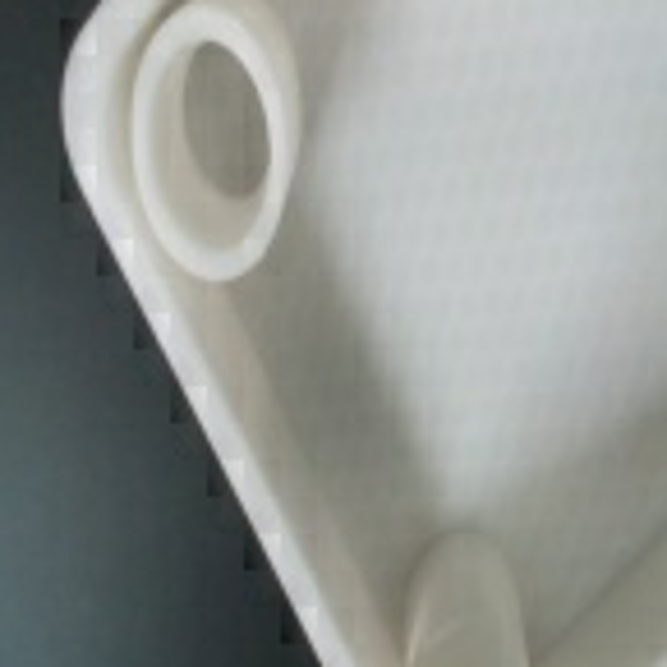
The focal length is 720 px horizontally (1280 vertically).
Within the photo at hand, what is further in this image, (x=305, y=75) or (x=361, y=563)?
(x=361, y=563)

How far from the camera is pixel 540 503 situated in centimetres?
19.8

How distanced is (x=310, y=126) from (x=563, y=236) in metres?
0.07

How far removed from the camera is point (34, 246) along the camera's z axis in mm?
197

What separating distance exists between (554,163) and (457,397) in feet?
0.14

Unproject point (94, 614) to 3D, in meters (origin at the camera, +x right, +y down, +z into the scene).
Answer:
(-0.070, 0.046, 0.219)

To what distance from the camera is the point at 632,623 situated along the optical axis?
7.31 inches

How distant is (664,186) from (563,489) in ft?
0.17

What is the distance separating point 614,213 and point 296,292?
0.08 m

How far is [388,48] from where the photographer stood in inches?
6.96

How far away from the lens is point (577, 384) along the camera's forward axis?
0.19 m

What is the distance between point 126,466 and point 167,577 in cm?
2.2

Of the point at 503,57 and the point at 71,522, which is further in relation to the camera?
the point at 71,522

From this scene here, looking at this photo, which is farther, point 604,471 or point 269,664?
point 269,664

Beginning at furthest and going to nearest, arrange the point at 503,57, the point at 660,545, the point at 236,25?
the point at 660,545, the point at 503,57, the point at 236,25

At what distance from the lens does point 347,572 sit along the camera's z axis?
20.0 centimetres

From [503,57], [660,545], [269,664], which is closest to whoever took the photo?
[503,57]

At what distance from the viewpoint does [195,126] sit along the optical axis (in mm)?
182

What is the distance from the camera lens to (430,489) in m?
0.20

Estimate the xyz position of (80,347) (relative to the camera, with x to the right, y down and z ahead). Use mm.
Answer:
(-67, 2, 202)

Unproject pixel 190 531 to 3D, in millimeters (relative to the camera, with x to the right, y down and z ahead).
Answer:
(-41, 32, 212)

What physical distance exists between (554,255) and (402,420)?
0.155ft

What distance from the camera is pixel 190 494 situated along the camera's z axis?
209 millimetres
